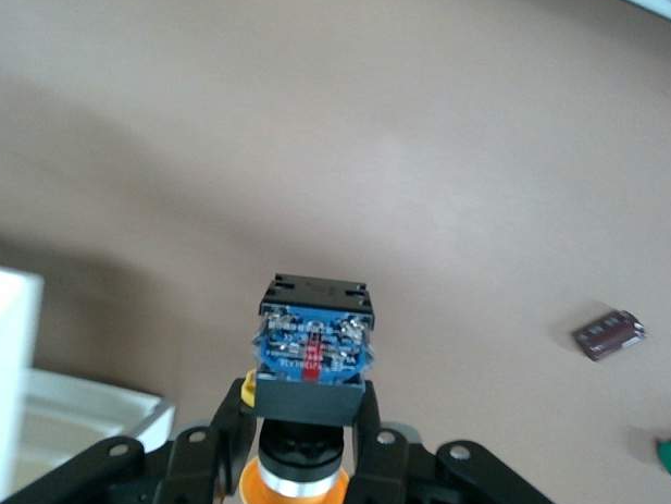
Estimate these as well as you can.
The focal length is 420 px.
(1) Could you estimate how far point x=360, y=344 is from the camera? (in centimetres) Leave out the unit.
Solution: 13.1
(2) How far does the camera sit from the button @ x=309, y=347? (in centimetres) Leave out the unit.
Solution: 13.0
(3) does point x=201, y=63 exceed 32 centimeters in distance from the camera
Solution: yes
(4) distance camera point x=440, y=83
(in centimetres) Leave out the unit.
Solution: 40.7
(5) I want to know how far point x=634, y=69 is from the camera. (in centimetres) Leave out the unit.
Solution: 39.2
